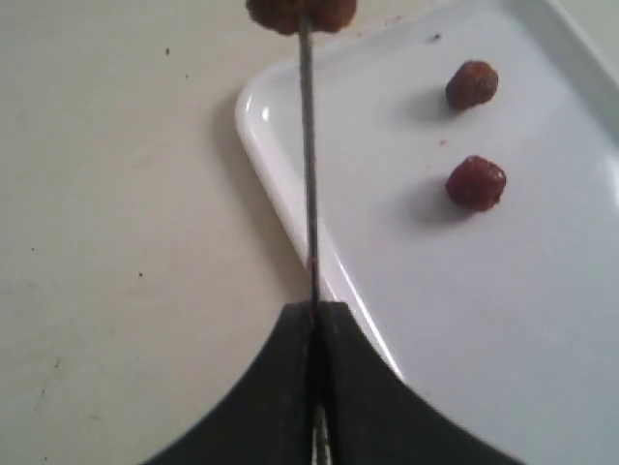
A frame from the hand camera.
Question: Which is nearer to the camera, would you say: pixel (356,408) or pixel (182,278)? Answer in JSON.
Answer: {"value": "pixel (356,408)"}

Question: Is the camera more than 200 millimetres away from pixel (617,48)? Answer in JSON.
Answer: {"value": true}

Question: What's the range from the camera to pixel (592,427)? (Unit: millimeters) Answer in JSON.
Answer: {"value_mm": 211}

